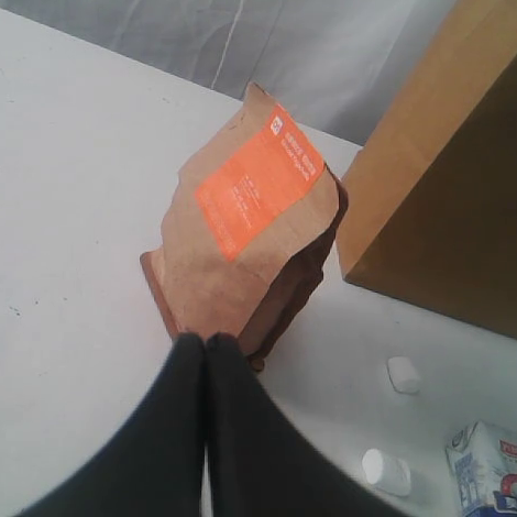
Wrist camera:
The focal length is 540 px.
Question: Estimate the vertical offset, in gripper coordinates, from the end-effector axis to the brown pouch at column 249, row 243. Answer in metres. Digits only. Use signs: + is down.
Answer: 0.053

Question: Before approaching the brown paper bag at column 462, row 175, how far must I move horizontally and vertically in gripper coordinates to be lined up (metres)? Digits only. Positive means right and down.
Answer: [0.202, 0.038]

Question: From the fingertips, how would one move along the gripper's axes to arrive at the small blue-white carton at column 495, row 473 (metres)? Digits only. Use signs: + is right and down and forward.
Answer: [0.200, 0.214, 0.188]

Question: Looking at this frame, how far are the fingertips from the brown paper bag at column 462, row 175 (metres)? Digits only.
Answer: 0.370

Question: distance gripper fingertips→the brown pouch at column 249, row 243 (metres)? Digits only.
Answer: 0.215

